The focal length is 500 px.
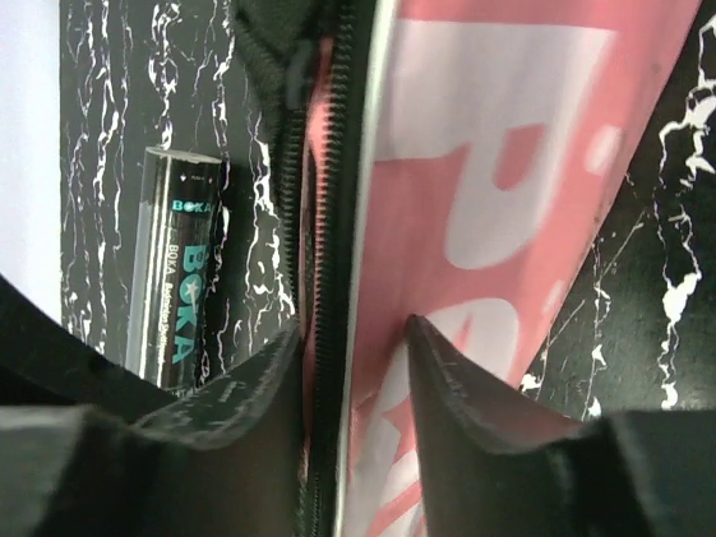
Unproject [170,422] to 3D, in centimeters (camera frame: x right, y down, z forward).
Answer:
(-2.7, 2.2, 7.3)

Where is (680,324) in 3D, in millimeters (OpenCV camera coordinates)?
(172, 30, 262)

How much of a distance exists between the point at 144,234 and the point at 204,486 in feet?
1.402

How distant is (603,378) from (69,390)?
27.1 cm

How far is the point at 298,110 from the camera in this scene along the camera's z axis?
10.9cm

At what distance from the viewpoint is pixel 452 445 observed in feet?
0.267

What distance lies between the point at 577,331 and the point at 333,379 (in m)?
0.213

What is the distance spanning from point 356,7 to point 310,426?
10.1 cm

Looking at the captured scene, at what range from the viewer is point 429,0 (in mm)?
110

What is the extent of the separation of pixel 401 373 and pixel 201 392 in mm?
79

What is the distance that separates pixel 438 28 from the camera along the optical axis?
115 millimetres

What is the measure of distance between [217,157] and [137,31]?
0.648 ft

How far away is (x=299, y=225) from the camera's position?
119mm

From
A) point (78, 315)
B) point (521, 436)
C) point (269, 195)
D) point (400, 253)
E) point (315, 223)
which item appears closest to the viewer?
point (521, 436)

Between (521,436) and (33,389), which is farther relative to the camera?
(33,389)

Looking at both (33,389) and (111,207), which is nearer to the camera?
(33,389)

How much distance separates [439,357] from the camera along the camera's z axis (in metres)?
0.107

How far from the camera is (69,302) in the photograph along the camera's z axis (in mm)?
682

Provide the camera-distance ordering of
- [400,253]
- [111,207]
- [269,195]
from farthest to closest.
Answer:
[111,207]
[269,195]
[400,253]

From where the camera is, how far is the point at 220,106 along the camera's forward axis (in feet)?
1.534

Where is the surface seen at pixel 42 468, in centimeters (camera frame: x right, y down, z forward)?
(-2.1, 1.3, 3.3)

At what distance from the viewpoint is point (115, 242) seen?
0.597m

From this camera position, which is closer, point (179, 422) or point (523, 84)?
point (179, 422)
